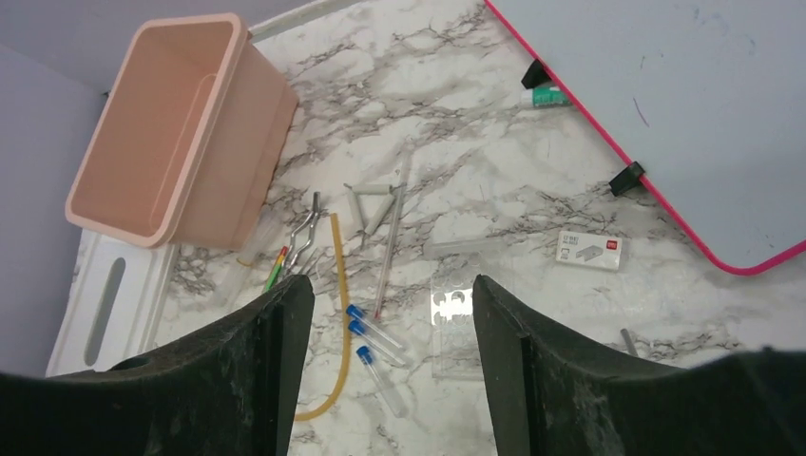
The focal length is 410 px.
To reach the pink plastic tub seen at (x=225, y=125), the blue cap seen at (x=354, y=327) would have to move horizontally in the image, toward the left.
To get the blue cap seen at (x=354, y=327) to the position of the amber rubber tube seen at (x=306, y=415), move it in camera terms 56 mm to the left, 104 mm down and 6 mm forward.
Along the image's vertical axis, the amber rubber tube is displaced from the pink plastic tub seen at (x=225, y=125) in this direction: down.
